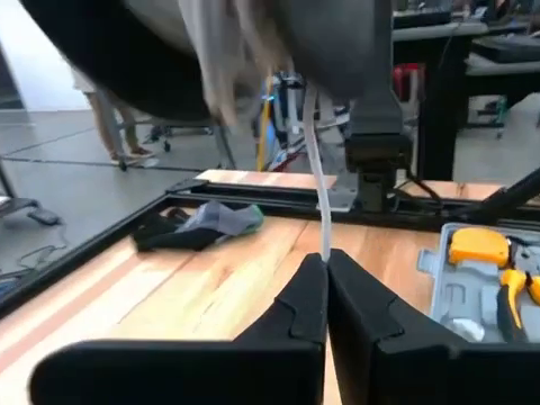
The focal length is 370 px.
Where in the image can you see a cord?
(324, 244)

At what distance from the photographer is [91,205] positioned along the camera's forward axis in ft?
9.009

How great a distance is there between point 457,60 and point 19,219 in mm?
2912

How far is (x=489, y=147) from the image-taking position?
2.811 metres

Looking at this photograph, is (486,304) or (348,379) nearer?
(348,379)

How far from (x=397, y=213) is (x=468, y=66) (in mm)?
468

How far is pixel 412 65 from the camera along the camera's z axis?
80.7 centimetres

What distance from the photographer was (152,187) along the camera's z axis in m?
2.937

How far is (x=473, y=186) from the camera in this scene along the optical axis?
1.951 ft

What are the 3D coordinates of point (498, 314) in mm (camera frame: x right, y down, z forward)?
(206, 101, 312)

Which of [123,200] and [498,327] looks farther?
[123,200]

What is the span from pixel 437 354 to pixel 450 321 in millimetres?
334

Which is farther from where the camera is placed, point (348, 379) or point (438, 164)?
point (438, 164)

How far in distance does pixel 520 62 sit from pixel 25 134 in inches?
213.06

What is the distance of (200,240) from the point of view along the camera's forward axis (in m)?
0.523

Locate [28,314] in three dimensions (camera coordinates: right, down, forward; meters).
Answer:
(-0.282, 0.131, 0.442)

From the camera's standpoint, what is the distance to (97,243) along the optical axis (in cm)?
55.4

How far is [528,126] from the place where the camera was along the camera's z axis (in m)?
3.176
